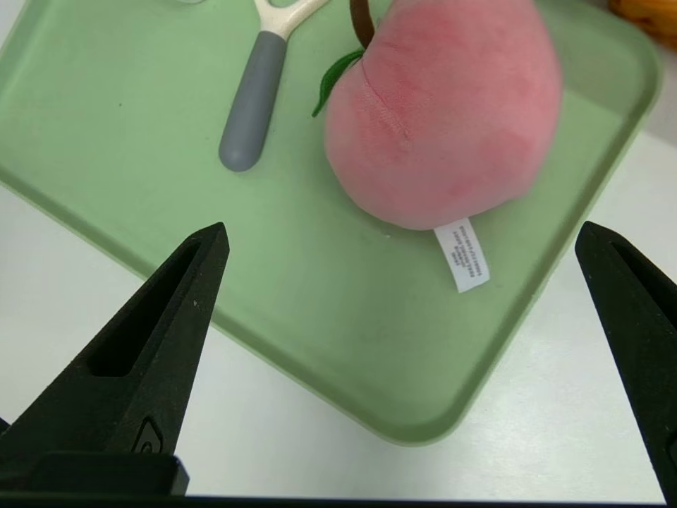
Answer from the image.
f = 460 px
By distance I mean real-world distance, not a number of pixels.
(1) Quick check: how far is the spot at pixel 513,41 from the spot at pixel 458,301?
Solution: 13.9 cm
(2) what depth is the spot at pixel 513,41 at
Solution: 18.9 cm
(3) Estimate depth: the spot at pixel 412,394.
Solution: 26.6 cm
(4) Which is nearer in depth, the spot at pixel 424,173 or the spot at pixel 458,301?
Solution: the spot at pixel 424,173
